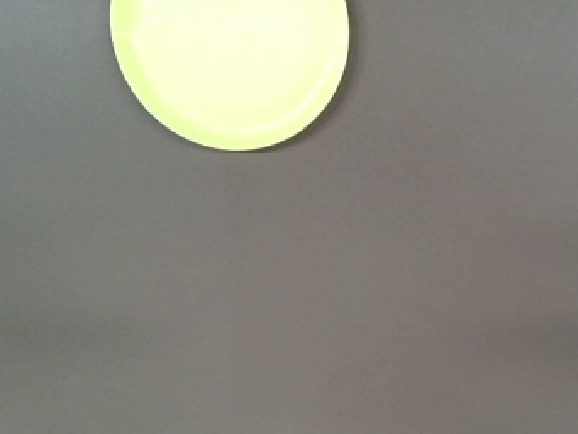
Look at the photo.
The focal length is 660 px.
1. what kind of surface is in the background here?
a plain, smooth grey surface
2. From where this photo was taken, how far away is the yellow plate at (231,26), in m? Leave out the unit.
0.549
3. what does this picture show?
a round, pale yellow-green plate on a plain grey surface, partly cut off by the top of the picture.
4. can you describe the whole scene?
a bright yellowish-green round plate sits at the top, left of centre, with its upper part out of frame. the rest of the view is a bare grey surface with nothing else on it.
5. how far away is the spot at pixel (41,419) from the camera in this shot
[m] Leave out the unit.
0.655
